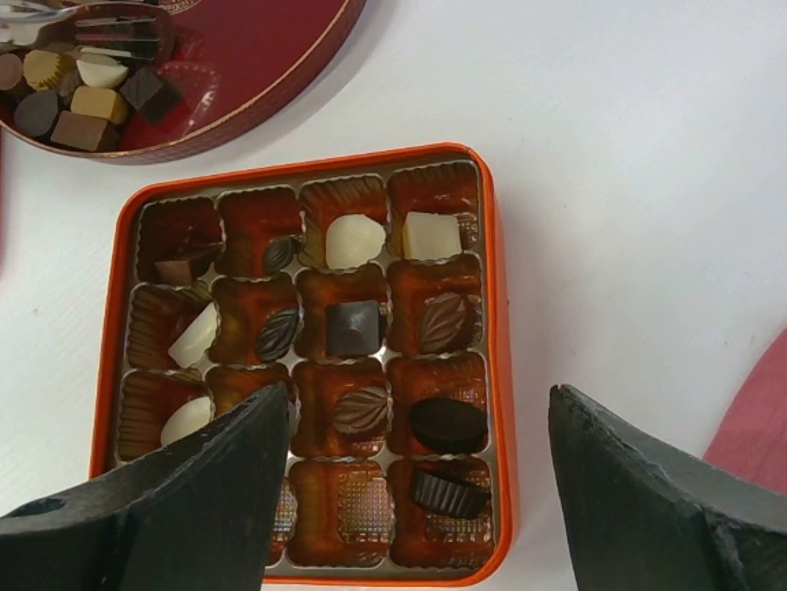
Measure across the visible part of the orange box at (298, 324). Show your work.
True span ~ 18.5 cm
Edge pixels: (294, 164), (306, 582)
Span in pixels = sqrt((306 - 294)**2 + (582 - 164)**2) = 418 px
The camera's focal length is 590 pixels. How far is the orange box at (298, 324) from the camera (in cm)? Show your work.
Depth = focal length * true span / span in pixels = 590 * 18.5 / 418 = 26.1 cm
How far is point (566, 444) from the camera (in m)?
0.129
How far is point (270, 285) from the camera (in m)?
0.288
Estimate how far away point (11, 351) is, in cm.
35.4
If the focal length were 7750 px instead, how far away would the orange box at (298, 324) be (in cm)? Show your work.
Depth = focal length * true span / span in pixels = 7750 * 18.5 / 418 = 343.0 cm
